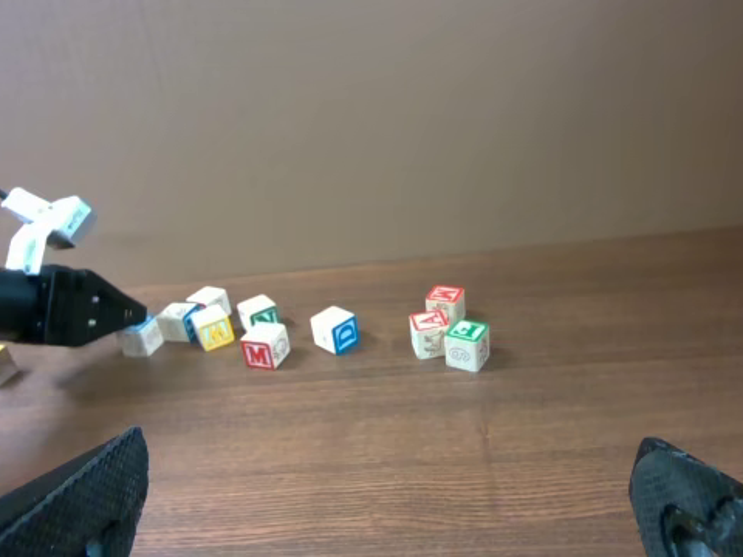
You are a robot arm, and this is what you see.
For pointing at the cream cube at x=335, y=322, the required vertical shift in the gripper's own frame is down.
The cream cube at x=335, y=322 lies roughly 0.366 m from the fingertips.
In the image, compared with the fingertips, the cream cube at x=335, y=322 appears higher.
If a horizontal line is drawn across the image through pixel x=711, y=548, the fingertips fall above it.
